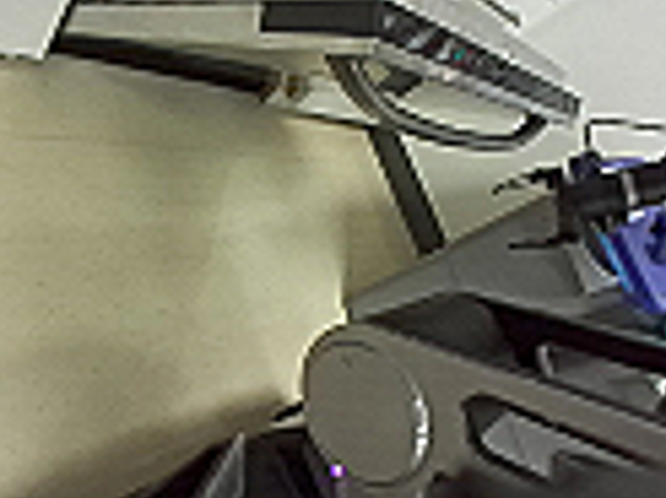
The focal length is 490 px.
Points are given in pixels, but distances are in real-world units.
- What's the as-the-crow-flies distance from the spot at pixel (51, 305) to the spot at pixel (127, 392)? No need to be exact.
- approximately 19cm
- Which is the more faraway one, the spot at pixel (51, 305) or the spot at pixel (354, 300)?
- the spot at pixel (354, 300)
- How far from the camera would you say the spot at pixel (663, 251) is? No need to be exact.
- approximately 91cm
- Straight-line distance, the spot at pixel (430, 262) to the spot at pixel (94, 257)? No need to be exact.
- approximately 72cm
- Depth estimate for the spot at pixel (83, 446), please. No need to be exact.
- approximately 75cm
- Kindly provide the distance between the spot at pixel (663, 251) and the spot at pixel (354, 300). No need to be exact.
- approximately 68cm
